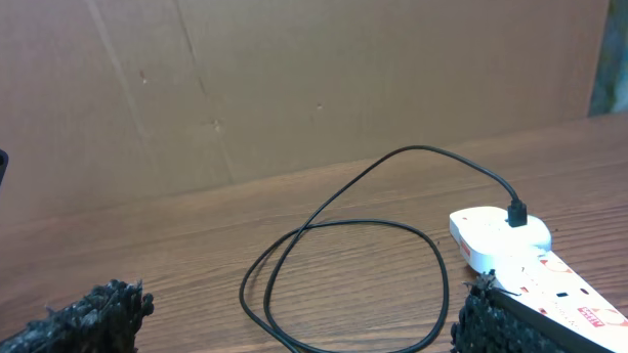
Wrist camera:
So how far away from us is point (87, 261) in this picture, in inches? 19.4 inches
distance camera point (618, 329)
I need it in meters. 0.231 meters
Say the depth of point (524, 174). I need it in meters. 0.480 meters
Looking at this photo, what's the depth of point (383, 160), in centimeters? 60.2 centimeters
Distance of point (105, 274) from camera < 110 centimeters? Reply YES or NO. YES
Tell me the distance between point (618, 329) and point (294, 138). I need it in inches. 19.6 inches
